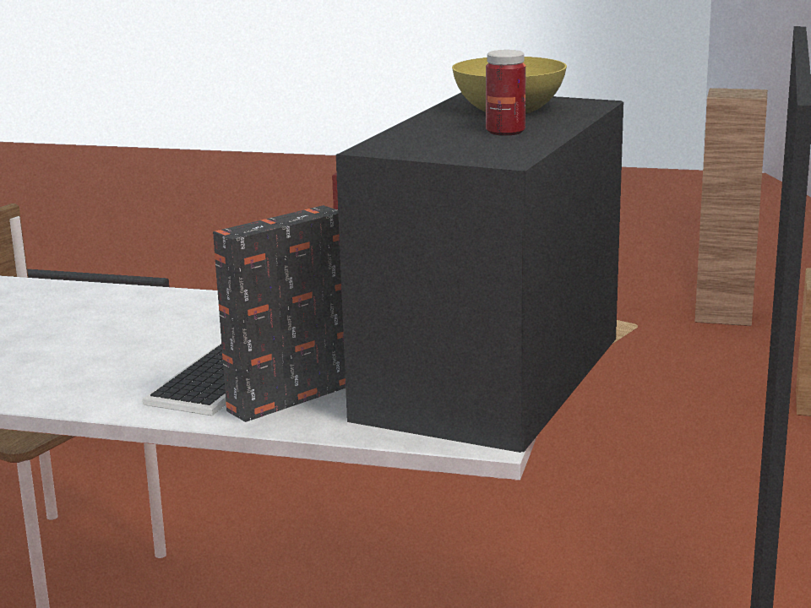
Q: Depth to the spot at pixel (667, 286), please. Report lengths in m.
A: In this image, the depth of the spot at pixel (667, 286) is roughly 5.12 m.
Q: At what distance from the camera does the box @ (280, 311) appear? Report lengths in m.
A: The camera is separated from the box @ (280, 311) by 2.12 m.
Q: Which is closer to where the photo was taken from, the spot at pixel (578, 298) or the spot at pixel (683, 297)?
A: Depth-wise, of the spot at pixel (578, 298) and the spot at pixel (683, 297), the nearer is the spot at pixel (578, 298).
Q: how far away is the jar @ (505, 92) from the camera in this shot
Report lengths in m.
A: The distance between the camera and the jar @ (505, 92) comes out to 2.03 m.
Q: How far is the spot at pixel (558, 121) from the box @ (280, 311)? Report lengths in m.
A: Measured in 3D, the distance from the spot at pixel (558, 121) to the box @ (280, 311) is 0.53 m.
